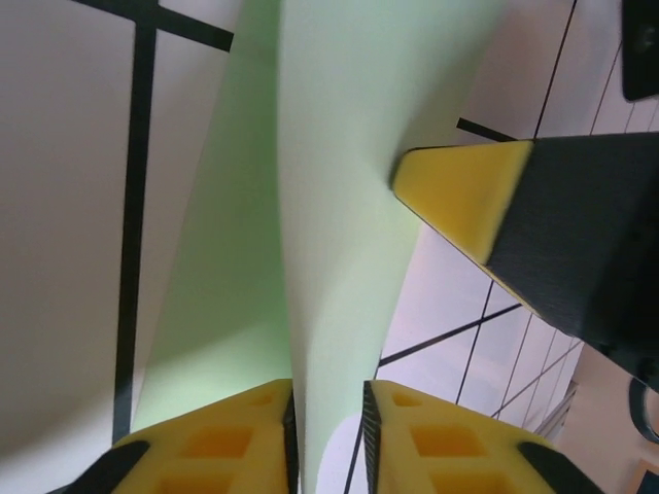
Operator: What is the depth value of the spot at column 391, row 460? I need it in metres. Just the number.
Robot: 0.062
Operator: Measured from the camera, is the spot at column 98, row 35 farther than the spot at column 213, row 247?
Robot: No.
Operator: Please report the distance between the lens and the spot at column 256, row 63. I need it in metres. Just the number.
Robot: 0.091
